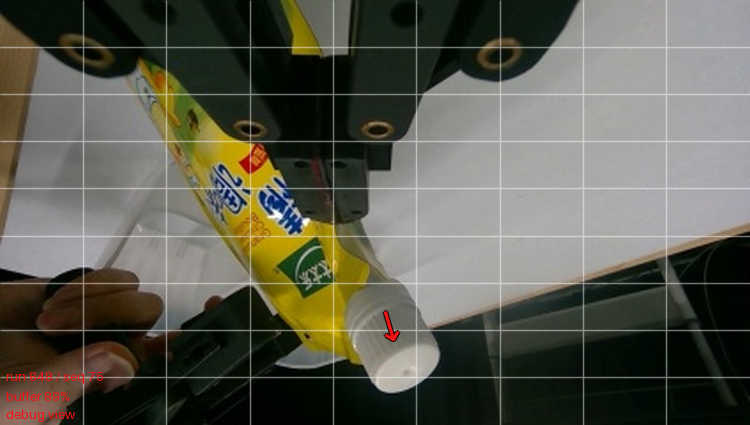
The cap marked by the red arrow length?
about 0.037 m
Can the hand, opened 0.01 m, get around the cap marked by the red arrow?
no
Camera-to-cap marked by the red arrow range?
about 0.120 m
